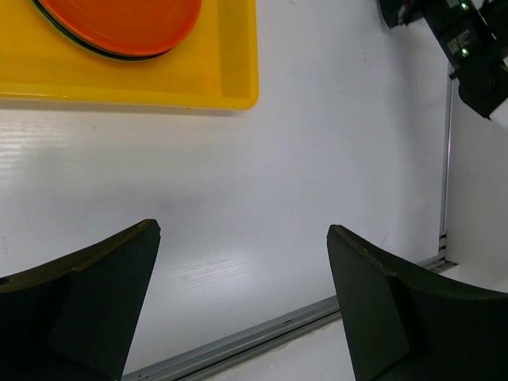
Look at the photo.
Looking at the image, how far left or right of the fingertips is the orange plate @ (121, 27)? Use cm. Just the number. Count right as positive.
-11.0
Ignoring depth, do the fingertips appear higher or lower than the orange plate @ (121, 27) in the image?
lower
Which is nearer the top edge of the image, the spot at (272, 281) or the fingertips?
the fingertips
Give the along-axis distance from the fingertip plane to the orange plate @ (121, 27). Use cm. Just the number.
19.6
